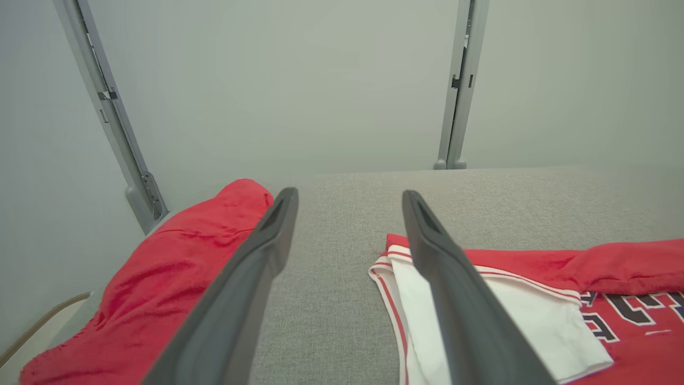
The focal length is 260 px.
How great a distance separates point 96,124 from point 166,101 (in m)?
0.184

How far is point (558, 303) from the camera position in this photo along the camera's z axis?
207 mm

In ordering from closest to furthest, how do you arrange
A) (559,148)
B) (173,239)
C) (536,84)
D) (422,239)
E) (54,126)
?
1. (422,239)
2. (173,239)
3. (54,126)
4. (536,84)
5. (559,148)

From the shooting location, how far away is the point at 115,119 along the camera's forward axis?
74.5 cm

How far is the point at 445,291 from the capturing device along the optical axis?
0.229ft

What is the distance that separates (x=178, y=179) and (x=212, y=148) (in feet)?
0.581

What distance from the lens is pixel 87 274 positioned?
589mm

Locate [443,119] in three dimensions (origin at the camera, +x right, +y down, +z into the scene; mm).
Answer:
(320, -206, 799)

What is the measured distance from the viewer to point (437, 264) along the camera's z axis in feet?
0.248

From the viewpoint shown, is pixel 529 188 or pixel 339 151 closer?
pixel 529 188

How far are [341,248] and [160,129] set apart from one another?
780mm

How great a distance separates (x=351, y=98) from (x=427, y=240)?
2.418 ft

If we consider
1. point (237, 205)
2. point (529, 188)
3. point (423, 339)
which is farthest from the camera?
point (529, 188)

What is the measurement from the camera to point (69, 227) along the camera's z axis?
55.3cm

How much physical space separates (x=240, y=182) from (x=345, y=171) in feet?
1.609

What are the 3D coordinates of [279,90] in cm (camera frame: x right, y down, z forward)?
(-17.5, -27.6, 75.0)

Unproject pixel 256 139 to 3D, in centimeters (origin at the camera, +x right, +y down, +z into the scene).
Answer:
(-26.0, -14.7, 81.5)

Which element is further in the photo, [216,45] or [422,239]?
[216,45]

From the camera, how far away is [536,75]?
0.735 metres

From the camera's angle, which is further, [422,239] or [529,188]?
[529,188]

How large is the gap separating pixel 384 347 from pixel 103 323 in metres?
0.235

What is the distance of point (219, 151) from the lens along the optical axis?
2.726ft

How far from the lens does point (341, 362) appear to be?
8.02 inches
